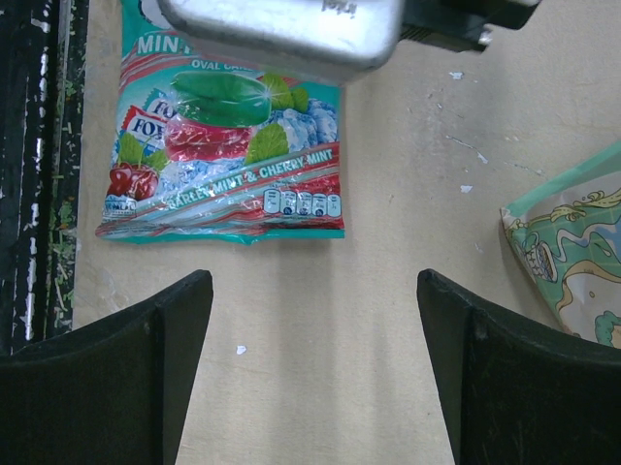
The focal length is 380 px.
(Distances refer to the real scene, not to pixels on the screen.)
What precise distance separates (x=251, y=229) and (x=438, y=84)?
14.5 centimetres

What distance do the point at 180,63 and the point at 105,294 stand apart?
13.6 centimetres

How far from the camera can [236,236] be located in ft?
0.699

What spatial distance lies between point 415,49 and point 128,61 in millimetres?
168

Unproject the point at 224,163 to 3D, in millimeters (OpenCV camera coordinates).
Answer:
(-47, -38, 194)

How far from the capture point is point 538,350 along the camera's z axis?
0.235 feet

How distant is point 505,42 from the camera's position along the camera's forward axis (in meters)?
0.239

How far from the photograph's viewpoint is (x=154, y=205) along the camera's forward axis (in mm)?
196

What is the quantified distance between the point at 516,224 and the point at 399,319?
87 millimetres

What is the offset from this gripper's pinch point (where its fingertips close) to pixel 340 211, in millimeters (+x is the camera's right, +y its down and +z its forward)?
(14, -30, 58)

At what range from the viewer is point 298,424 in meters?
0.220

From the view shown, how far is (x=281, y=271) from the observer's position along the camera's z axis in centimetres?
22.4

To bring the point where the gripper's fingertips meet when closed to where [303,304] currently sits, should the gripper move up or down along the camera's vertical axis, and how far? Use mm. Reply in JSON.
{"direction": "down", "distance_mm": 23}

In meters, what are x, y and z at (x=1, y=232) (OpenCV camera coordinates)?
(-0.181, -0.003, 0.216)

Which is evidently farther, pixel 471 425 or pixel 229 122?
pixel 229 122

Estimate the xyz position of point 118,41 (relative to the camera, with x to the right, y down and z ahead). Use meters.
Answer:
(-0.120, -0.119, 0.228)

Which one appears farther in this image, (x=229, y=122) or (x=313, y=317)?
(x=313, y=317)

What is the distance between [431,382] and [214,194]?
164mm

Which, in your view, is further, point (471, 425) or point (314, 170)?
point (314, 170)

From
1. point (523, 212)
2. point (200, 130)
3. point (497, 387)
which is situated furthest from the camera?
point (523, 212)

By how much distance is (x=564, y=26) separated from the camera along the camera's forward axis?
0.790 feet

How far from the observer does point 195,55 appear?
0.197 meters

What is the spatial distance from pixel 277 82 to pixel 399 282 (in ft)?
0.433

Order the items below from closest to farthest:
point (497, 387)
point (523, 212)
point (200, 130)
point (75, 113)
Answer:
point (497, 387) → point (200, 130) → point (523, 212) → point (75, 113)

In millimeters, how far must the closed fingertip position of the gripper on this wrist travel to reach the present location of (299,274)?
76

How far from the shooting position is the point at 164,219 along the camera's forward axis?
0.200m

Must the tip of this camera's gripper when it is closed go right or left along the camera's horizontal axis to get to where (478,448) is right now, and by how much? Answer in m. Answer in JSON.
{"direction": "right", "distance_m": 0.042}
